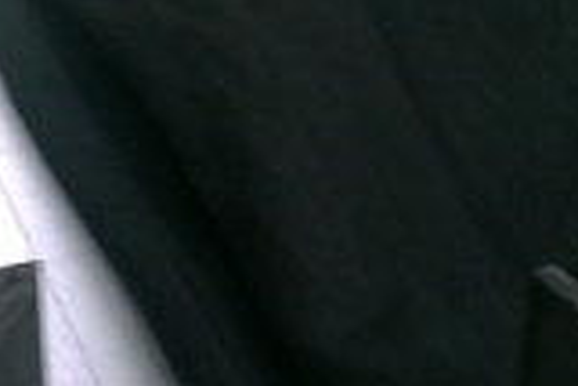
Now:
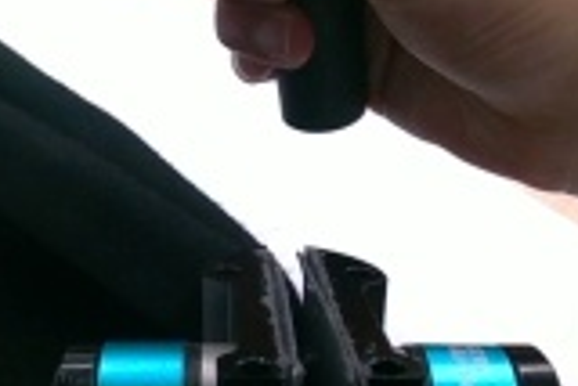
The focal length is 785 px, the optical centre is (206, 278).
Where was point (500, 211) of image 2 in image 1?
out of view
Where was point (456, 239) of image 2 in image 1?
out of view
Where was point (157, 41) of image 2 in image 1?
out of view
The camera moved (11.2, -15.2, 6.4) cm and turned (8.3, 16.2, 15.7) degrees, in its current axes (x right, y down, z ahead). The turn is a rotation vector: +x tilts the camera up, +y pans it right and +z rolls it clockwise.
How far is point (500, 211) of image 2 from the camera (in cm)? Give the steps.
In image 1: out of view, so can't triangulate
Depth ≈ 41.9 cm
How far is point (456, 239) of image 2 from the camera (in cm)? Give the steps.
In image 1: out of view, so can't triangulate
Depth ≈ 38.4 cm
